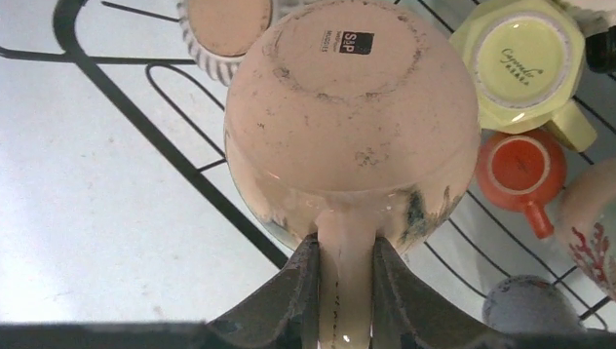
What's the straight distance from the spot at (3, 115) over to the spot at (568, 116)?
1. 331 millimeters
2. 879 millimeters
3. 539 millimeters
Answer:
3. 539 millimeters
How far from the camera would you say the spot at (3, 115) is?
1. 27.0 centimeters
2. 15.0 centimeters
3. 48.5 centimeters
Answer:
3. 48.5 centimeters
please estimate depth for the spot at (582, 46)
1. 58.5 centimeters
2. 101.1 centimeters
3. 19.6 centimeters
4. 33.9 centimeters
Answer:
3. 19.6 centimeters
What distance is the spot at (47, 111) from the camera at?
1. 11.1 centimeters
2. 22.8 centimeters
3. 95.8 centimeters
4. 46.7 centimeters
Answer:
4. 46.7 centimeters
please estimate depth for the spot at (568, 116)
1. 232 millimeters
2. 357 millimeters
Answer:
1. 232 millimeters
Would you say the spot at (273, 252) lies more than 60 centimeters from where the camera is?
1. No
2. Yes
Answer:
1. No
